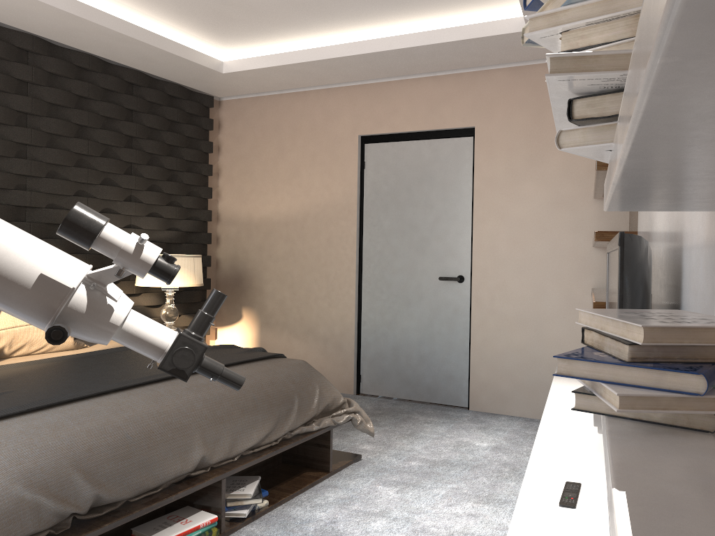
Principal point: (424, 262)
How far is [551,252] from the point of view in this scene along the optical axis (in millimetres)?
4277

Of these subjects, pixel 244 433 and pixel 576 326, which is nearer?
pixel 244 433

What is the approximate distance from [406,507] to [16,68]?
356 cm

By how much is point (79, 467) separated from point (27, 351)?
1289 mm

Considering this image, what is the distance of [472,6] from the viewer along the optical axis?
12.5ft

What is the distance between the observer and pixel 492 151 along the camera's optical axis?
14.6ft

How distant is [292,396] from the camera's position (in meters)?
2.92

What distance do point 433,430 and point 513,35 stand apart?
254 centimetres

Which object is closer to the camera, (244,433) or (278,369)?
(244,433)

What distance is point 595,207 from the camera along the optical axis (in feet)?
13.6

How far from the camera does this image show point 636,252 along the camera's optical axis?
4.49 feet

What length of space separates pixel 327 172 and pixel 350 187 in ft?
0.87

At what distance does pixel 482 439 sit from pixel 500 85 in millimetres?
2463

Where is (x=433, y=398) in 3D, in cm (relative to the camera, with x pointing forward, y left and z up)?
(472, -7, -105)

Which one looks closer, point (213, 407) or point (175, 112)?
point (213, 407)

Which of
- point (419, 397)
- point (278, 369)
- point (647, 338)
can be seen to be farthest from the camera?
point (419, 397)

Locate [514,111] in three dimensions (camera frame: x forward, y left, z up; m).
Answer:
(4.39, -0.64, 1.08)

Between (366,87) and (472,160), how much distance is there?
1.09m

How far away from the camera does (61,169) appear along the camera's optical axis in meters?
4.15

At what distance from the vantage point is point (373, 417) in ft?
14.1

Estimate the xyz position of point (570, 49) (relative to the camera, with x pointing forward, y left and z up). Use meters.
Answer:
(0.71, -0.17, 0.25)

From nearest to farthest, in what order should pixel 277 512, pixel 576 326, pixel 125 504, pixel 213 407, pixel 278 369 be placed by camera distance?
pixel 125 504 → pixel 213 407 → pixel 277 512 → pixel 278 369 → pixel 576 326

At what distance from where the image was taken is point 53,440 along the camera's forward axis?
191 cm
